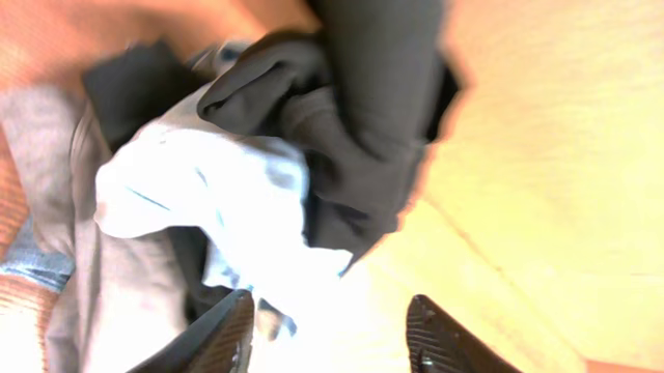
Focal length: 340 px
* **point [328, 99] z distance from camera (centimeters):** 14.4
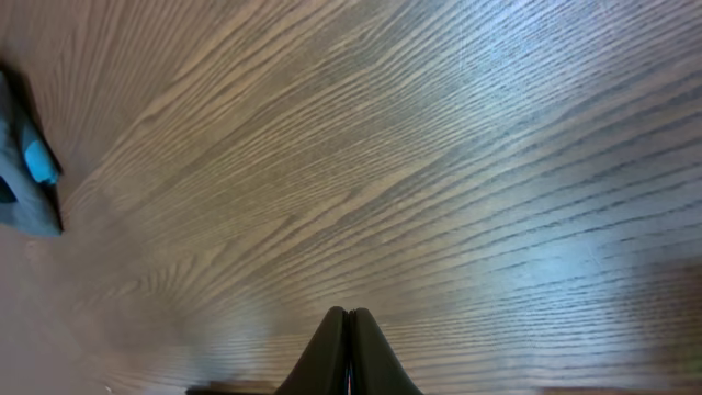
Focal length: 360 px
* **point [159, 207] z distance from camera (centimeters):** 42.9
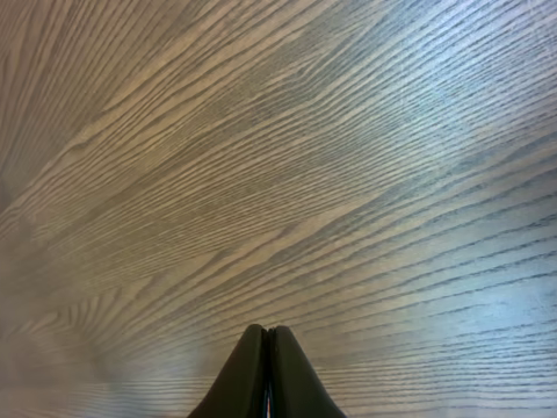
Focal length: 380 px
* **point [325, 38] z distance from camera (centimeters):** 22.4
